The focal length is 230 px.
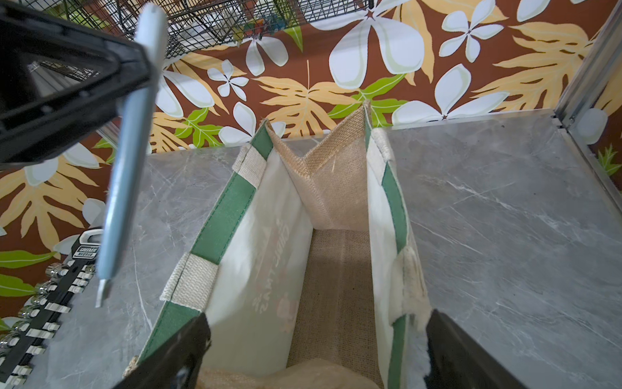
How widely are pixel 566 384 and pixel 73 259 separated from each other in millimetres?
925

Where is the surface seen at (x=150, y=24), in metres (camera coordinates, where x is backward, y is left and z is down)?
(-0.125, 0.085, -0.084)

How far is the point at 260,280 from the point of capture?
269mm

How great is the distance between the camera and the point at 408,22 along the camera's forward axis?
1.376 ft

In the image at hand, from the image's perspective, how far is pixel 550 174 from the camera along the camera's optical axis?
391 millimetres

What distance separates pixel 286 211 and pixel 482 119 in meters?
0.478

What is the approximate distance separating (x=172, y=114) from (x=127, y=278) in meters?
0.423

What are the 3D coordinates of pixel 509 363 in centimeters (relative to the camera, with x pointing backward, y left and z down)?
(-27.4, -23.9, 18.9)

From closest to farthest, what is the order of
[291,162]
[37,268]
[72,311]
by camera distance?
1. [291,162]
2. [72,311]
3. [37,268]

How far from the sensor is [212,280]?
0.209 metres

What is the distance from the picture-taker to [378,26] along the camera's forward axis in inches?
17.00

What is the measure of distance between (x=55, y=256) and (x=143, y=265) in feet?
1.132

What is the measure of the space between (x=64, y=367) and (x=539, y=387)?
74.2 cm

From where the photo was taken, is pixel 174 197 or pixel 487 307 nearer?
pixel 487 307

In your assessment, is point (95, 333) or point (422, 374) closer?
point (422, 374)

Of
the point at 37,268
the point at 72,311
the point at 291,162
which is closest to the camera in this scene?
the point at 291,162

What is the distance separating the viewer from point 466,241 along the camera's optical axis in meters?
0.366

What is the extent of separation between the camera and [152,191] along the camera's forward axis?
666 mm

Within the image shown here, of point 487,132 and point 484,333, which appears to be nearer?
point 484,333

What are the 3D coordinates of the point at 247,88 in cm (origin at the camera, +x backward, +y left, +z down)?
(-57.6, 15.6, -24.2)

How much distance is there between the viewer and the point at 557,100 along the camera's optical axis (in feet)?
1.562

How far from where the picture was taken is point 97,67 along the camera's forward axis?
0.408 ft

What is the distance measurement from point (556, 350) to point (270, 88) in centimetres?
63.9
